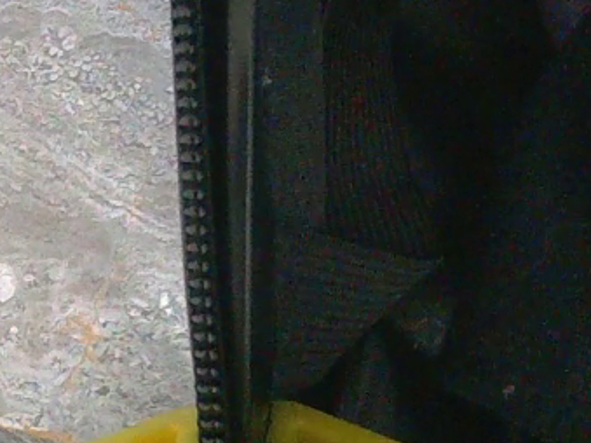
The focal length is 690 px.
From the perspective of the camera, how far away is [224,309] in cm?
6.9

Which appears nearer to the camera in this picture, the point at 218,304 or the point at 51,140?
the point at 218,304

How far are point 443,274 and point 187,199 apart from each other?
0.294 ft

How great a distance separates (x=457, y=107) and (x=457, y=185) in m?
0.017

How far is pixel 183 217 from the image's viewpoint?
0.066 meters

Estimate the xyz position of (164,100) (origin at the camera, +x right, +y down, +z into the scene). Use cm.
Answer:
(-3.3, -3.1, 16.9)

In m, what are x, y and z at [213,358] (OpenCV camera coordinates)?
(-0.008, 0.013, 0.068)

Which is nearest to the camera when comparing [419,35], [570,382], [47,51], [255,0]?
[255,0]

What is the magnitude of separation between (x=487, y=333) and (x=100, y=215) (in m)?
0.096

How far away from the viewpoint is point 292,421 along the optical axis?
3.29 inches

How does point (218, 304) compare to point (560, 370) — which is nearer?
point (218, 304)

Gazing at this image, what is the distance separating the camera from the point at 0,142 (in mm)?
170

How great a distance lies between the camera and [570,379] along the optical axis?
0.123m

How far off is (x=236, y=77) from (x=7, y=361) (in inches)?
5.49

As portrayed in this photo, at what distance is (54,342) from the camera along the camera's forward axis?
17.4 cm

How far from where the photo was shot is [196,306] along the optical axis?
67 mm

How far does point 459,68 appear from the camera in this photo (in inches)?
5.92

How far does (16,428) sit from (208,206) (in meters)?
0.140

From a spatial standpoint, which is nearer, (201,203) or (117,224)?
(201,203)

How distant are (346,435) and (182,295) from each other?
0.326ft

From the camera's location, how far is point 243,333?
0.069m

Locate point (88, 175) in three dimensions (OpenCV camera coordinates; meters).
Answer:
(-0.053, -0.012, 0.171)

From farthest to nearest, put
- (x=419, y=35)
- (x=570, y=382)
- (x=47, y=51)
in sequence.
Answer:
(x=47, y=51) > (x=419, y=35) > (x=570, y=382)
